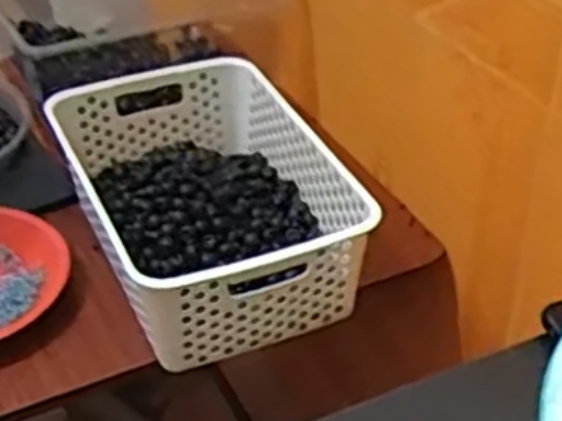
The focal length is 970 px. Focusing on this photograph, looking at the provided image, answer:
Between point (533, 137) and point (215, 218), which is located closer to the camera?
point (533, 137)

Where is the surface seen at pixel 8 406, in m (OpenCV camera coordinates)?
(-0.222, 0.160, 0.791)

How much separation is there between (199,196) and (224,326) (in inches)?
5.73

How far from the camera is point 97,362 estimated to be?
2.690 feet

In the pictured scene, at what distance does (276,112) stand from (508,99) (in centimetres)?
26.2

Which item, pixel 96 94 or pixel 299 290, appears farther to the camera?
pixel 96 94

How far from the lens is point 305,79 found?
3.929ft

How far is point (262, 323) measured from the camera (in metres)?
0.79

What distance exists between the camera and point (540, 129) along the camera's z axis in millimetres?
764

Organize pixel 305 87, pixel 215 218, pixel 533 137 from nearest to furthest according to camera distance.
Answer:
pixel 533 137 < pixel 215 218 < pixel 305 87

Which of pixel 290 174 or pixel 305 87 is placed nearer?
pixel 290 174

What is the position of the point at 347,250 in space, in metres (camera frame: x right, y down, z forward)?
(0.054, 0.033, 0.787)

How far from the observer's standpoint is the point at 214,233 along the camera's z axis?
0.84 metres

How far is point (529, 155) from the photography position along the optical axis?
0.79 m

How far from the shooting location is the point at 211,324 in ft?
2.51

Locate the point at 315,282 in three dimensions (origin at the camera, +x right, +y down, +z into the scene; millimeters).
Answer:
(28, 58, 786)

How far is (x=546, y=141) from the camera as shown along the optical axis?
0.77 metres

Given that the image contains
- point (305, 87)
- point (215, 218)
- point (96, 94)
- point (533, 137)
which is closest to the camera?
point (533, 137)

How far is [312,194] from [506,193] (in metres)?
0.17

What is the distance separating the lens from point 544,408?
38.8cm

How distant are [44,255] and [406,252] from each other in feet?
1.12

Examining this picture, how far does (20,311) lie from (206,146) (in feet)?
0.90
